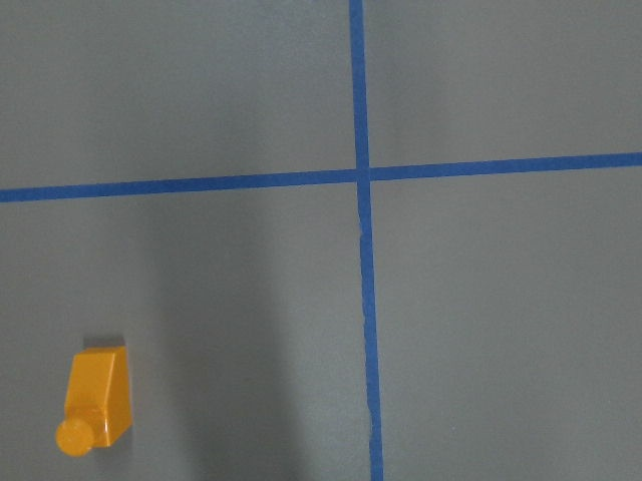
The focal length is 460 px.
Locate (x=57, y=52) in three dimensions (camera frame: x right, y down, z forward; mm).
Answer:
(-199, -141, 348)

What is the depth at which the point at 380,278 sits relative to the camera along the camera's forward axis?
355 millimetres

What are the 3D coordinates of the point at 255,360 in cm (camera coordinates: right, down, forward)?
(-5.2, 9.4, 36.1)

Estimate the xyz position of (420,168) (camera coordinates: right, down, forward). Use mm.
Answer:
(74, -53, 349)

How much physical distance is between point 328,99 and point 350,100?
0.02 metres

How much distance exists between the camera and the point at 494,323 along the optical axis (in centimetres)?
35.6

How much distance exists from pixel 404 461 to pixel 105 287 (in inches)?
10.63

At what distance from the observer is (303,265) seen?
0.35 meters

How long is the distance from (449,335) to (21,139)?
1.182ft

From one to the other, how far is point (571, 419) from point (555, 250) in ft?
0.44

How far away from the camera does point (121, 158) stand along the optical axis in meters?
0.35

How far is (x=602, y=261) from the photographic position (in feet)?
1.15

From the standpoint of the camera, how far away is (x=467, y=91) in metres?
0.34

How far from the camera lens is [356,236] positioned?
35.3 cm

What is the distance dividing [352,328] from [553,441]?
180 millimetres

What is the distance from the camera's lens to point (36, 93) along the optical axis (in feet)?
1.15

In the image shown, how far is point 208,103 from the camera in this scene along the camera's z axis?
0.35m

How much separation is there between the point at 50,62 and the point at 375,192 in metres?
0.26
